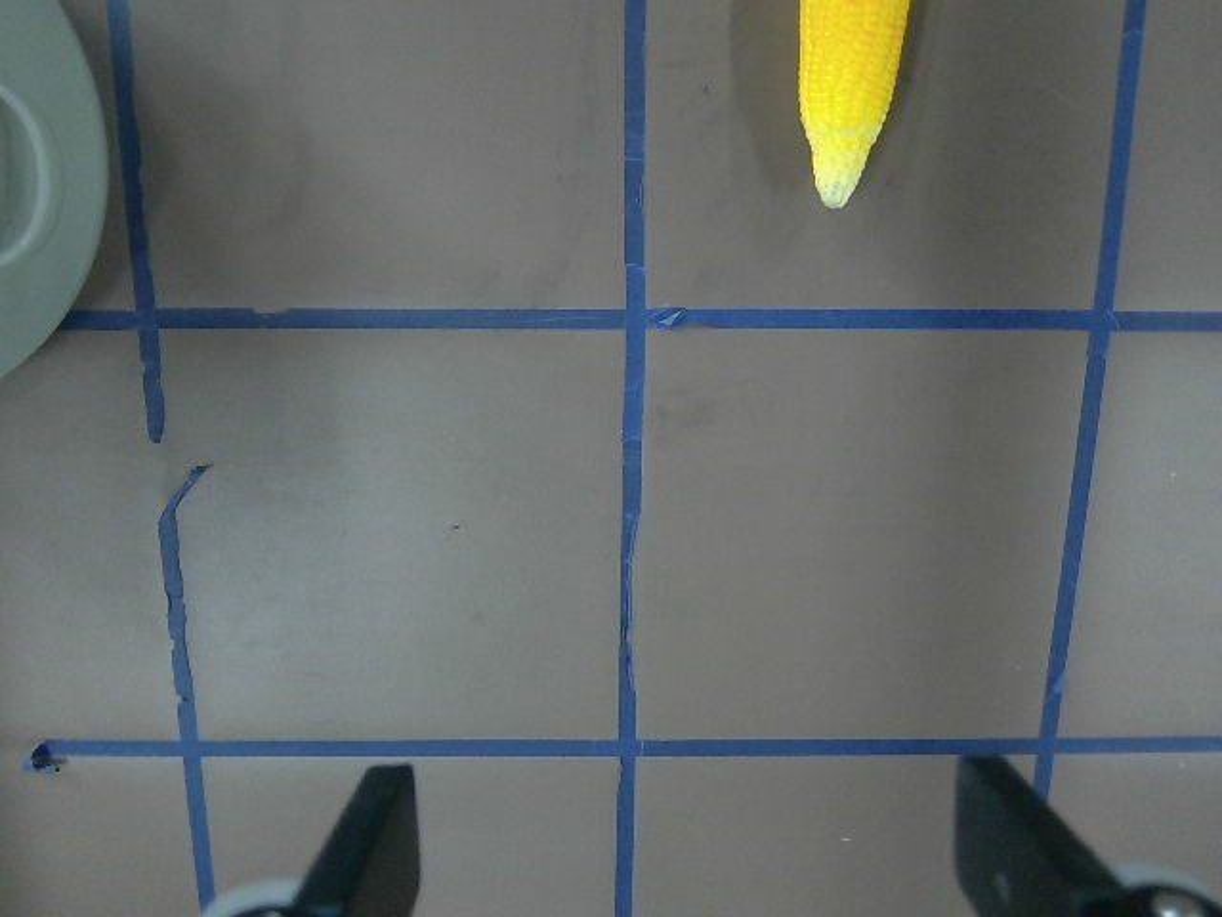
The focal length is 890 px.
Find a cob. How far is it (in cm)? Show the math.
Pixel: (850, 48)
Opposite edges: (800, 102), (888, 104)
Size in pixels = sqrt((888 - 800)**2 + (104 - 102)**2) = 88 px
Actual size ~ 3.8 cm
Distance from the camera = focal length * actual size / size in pixels = 890 * 3.8 / 88 = 38.4 cm
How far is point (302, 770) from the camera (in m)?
0.497
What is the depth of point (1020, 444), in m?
0.460
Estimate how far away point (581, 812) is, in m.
0.505
